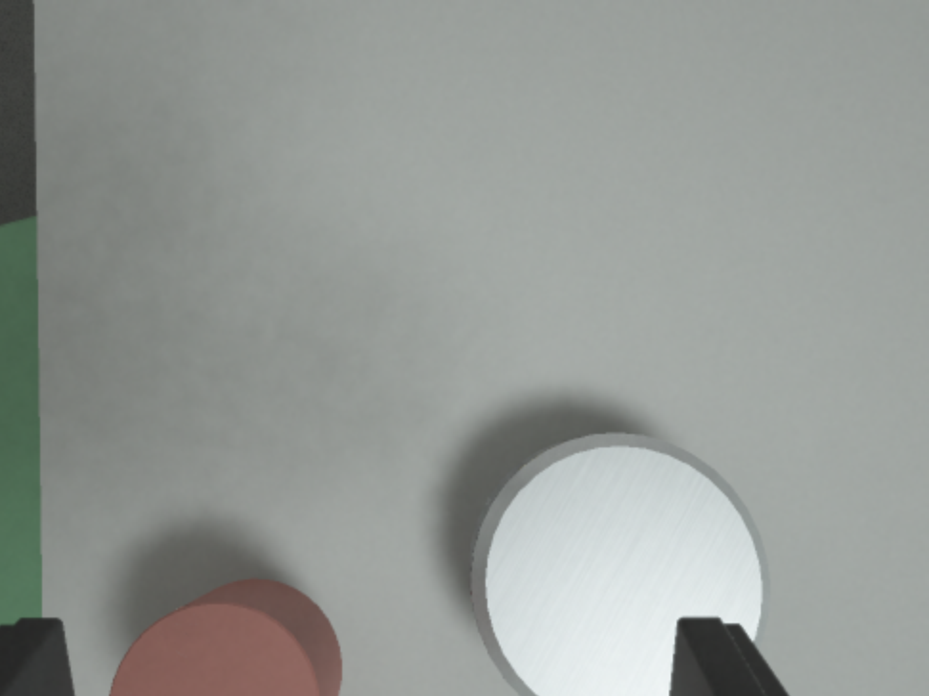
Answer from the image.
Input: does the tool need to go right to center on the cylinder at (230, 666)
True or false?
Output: False
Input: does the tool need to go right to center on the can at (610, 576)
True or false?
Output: True
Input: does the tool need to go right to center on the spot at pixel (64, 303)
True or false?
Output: False
